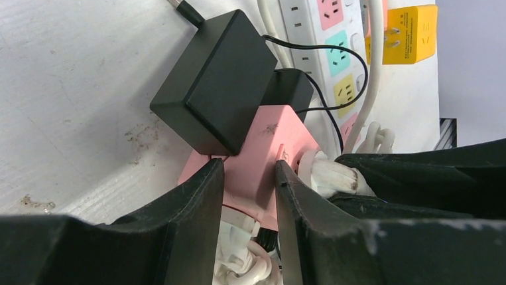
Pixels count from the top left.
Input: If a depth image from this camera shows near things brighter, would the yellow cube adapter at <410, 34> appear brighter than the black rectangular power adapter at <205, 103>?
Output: no
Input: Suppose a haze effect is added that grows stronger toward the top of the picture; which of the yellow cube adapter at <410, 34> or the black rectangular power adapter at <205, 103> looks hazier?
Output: the yellow cube adapter
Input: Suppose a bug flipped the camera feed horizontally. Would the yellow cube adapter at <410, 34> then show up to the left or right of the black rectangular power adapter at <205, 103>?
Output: left
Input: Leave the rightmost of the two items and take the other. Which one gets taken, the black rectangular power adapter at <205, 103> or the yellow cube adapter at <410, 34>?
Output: the black rectangular power adapter
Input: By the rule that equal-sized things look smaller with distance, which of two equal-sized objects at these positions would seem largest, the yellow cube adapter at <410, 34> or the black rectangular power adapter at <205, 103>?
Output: the black rectangular power adapter
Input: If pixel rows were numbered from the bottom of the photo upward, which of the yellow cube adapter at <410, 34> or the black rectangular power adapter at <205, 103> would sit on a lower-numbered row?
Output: the black rectangular power adapter
